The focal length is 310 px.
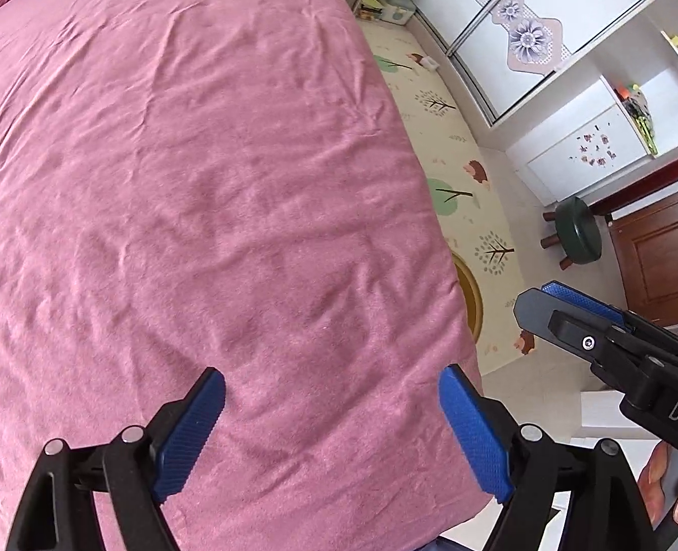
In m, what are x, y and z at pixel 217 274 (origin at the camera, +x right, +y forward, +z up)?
(-0.114, 0.280, 0.001)

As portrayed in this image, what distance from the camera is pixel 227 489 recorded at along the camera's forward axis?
22.3cm

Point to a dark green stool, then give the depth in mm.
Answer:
(579, 228), 1123 mm

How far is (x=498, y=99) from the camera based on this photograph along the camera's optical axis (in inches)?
45.91

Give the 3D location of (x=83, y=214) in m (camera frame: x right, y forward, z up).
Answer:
(-0.273, 0.247, 0.069)

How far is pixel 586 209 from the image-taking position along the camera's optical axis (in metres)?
1.201

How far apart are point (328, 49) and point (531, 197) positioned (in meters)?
1.411

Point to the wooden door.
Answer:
(664, 259)

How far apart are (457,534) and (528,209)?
1.500m

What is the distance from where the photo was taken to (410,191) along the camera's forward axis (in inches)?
15.63

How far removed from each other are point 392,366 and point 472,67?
1.621 m

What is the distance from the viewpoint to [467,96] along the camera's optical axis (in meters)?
1.288

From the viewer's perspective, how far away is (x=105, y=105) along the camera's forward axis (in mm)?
279

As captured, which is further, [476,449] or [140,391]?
[140,391]

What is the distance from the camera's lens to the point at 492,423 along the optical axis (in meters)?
0.078

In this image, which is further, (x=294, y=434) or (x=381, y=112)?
(x=381, y=112)

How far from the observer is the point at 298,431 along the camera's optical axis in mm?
262

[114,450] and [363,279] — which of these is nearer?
[114,450]

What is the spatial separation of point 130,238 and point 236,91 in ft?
0.767
